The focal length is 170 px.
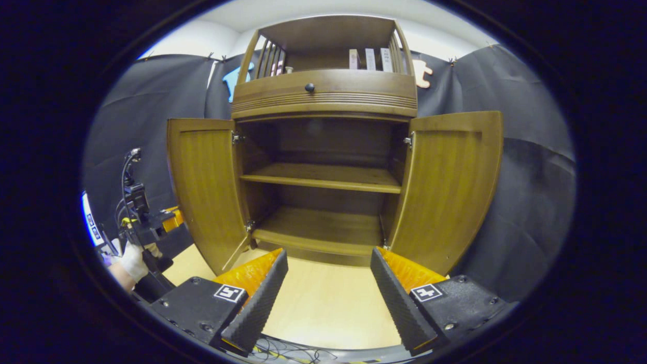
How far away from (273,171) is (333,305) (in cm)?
58.9

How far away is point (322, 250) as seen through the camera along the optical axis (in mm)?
564

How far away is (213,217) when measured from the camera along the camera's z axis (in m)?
0.414

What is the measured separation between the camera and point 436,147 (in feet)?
0.845

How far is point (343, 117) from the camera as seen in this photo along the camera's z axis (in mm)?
407

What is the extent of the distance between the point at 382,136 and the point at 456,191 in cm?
59.1

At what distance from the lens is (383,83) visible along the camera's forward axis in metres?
0.348

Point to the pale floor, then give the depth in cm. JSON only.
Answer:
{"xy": [326, 313], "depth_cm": 35.0}

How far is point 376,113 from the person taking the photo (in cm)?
38.0

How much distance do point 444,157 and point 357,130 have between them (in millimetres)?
558

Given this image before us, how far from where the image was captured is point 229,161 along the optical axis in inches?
18.91

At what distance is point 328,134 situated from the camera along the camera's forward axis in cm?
77.0

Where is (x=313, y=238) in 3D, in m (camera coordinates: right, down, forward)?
(-0.040, 0.258, 0.637)

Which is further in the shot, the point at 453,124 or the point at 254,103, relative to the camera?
the point at 254,103

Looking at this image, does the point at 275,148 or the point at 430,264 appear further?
the point at 275,148

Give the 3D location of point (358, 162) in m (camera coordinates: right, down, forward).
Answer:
(0.169, -0.107, 0.785)

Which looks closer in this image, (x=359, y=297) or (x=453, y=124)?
(x=453, y=124)

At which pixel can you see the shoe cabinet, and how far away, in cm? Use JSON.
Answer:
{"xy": [326, 168], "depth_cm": 68.2}

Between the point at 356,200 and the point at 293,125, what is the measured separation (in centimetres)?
54.4
